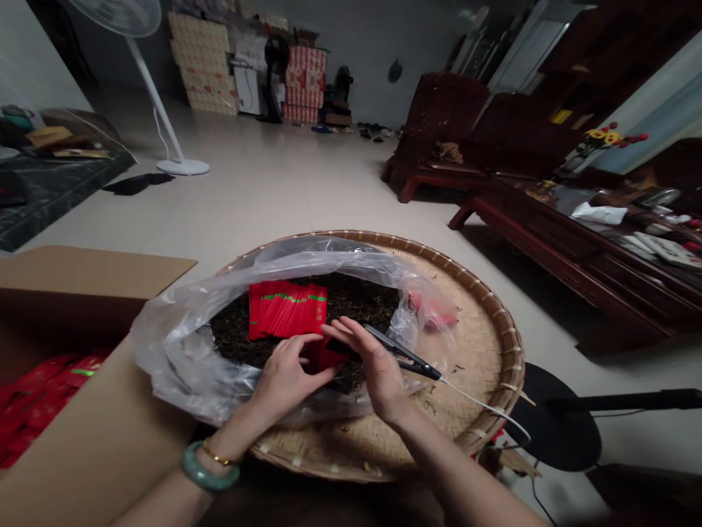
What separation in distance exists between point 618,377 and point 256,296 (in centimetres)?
170.0

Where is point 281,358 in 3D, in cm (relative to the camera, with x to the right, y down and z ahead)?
(-8.9, 16.1, 29.5)

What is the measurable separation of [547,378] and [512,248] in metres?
0.99

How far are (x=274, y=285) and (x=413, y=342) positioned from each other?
0.31 m

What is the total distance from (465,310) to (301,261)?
468mm

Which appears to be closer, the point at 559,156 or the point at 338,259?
the point at 338,259

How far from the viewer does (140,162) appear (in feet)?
5.64

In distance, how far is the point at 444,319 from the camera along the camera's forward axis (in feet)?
1.51

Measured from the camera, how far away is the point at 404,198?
2004mm

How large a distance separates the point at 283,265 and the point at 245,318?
5.34 inches

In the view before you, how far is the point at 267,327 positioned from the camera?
38.1 cm

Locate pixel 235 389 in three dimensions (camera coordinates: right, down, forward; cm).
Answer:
(-16.7, 24.1, 33.1)

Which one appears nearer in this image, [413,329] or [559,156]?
[413,329]

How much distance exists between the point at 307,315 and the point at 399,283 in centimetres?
19.7

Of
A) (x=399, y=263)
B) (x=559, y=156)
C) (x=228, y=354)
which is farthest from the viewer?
(x=559, y=156)

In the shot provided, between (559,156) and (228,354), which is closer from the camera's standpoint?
(228,354)

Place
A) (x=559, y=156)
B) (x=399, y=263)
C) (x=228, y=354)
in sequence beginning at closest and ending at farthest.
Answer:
(x=228, y=354) < (x=399, y=263) < (x=559, y=156)

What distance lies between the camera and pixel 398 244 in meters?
0.74

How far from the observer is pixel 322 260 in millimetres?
409

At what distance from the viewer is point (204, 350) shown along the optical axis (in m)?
0.36

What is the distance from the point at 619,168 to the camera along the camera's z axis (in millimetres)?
2194

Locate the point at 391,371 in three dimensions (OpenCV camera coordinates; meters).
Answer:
(0.041, 0.145, 0.232)

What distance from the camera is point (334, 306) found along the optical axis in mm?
471
